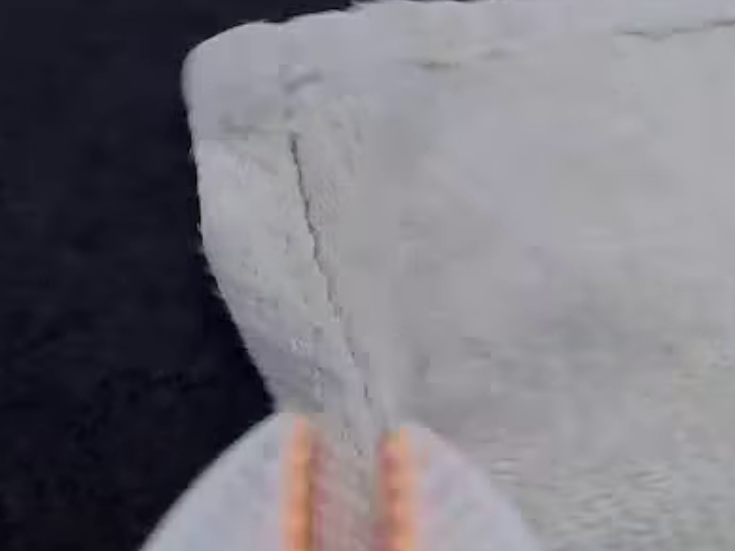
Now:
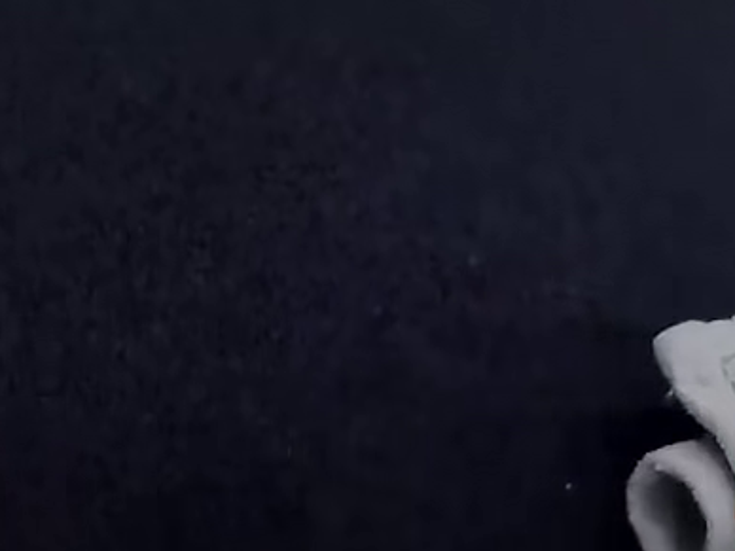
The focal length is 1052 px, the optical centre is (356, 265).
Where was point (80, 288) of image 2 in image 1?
out of view
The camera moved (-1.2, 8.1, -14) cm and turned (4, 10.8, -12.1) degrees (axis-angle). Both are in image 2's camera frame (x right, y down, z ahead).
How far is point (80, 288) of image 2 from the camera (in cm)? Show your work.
In image 1: out of view, so can't triangulate
Estimated depth ≈ 20.0 cm
